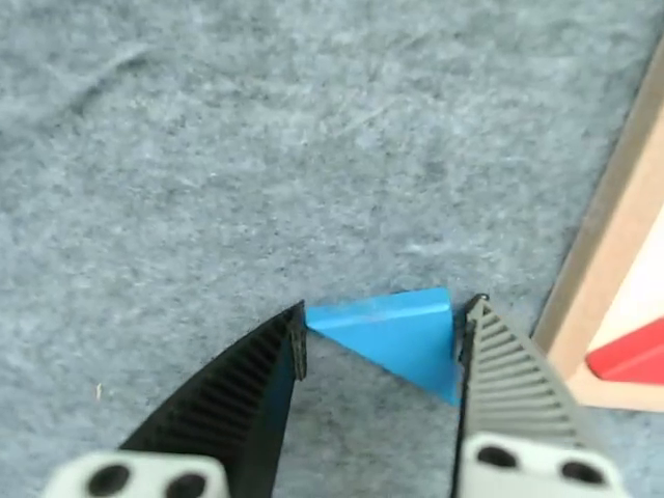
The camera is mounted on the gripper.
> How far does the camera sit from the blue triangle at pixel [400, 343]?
The camera is separated from the blue triangle at pixel [400, 343] by 4.5 inches.
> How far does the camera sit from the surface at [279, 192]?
The camera is separated from the surface at [279, 192] by 4.1 inches.
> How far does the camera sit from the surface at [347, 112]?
The camera is separated from the surface at [347, 112] by 3.7 inches.
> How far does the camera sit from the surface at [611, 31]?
The camera is separated from the surface at [611, 31] by 3.5 inches.
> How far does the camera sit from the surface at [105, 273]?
The camera is separated from the surface at [105, 273] by 4.4 inches.
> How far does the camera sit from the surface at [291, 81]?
The camera is separated from the surface at [291, 81] by 3.6 inches.
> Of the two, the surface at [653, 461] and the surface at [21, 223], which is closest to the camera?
The surface at [653, 461] and the surface at [21, 223] differ in depth, and the closer of them is the surface at [21, 223].
